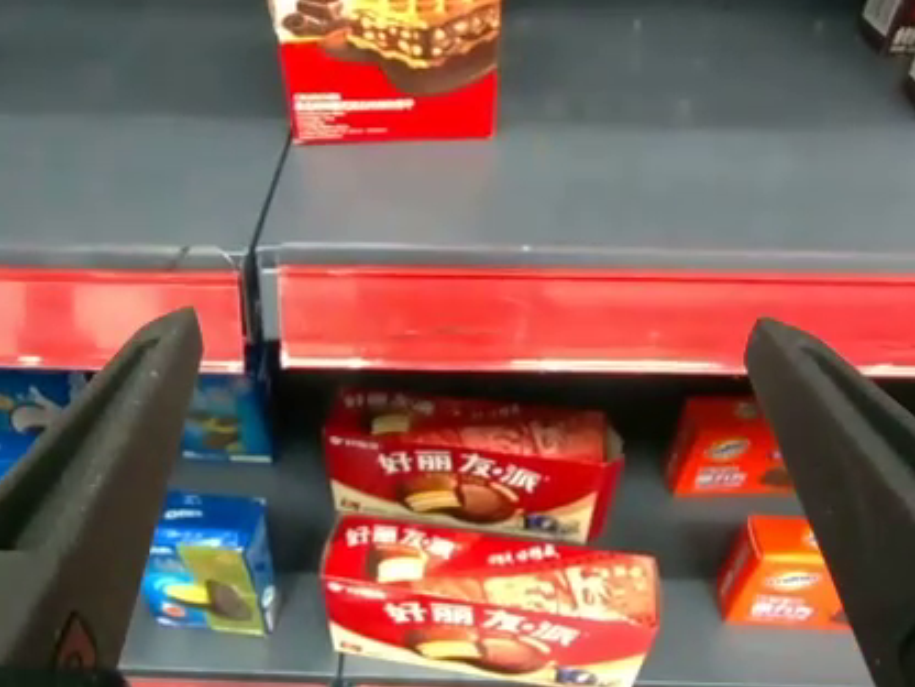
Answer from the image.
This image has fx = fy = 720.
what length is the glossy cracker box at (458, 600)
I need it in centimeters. 22.7
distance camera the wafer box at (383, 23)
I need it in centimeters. 30.3
